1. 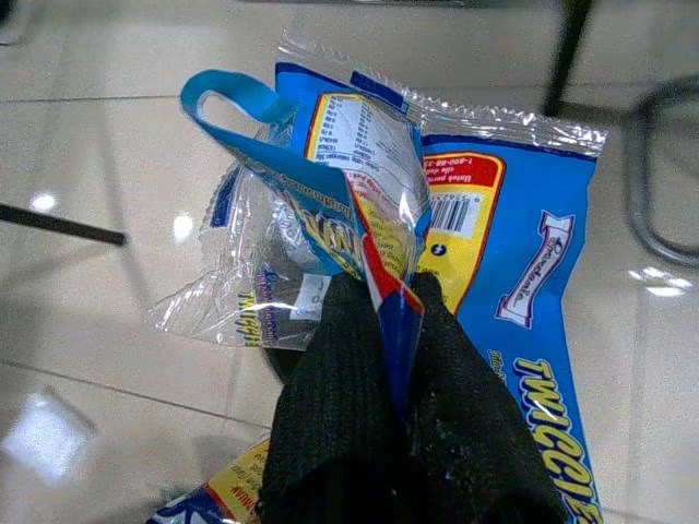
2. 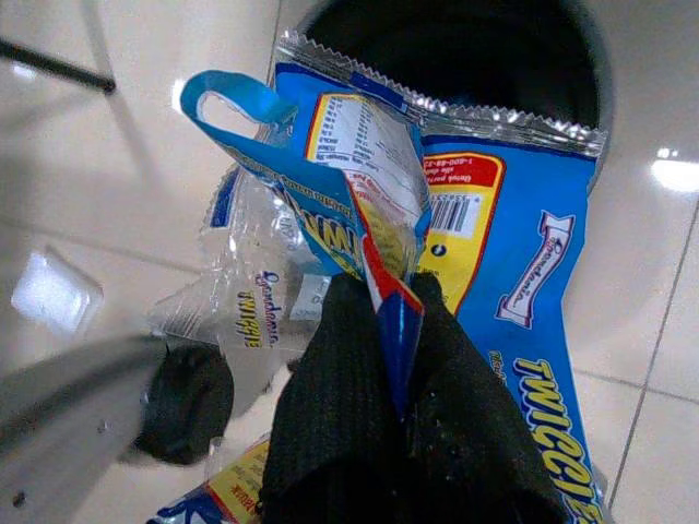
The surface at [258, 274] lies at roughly 12 cm from the camera.
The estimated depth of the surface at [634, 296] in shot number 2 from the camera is 52 cm.
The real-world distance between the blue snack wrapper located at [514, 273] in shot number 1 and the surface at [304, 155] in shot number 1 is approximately 7 cm.
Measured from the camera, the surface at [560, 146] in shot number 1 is 13 cm away.
